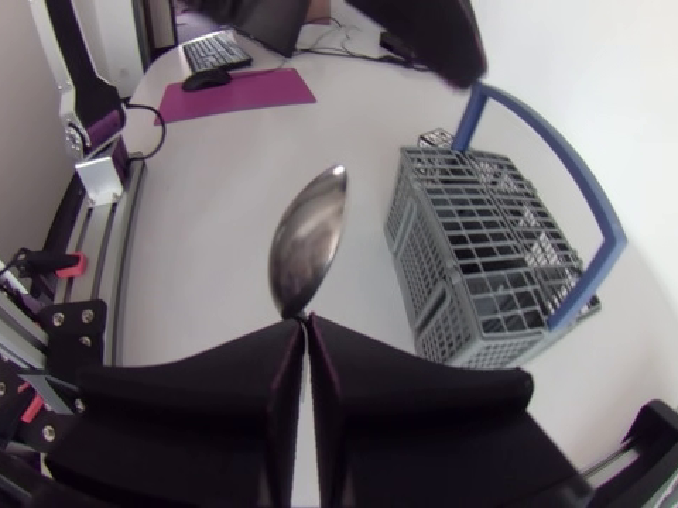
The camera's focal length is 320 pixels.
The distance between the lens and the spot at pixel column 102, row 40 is 160.1 centimetres.
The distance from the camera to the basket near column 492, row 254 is 23.9 centimetres.
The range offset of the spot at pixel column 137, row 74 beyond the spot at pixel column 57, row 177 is 68.8 centimetres.
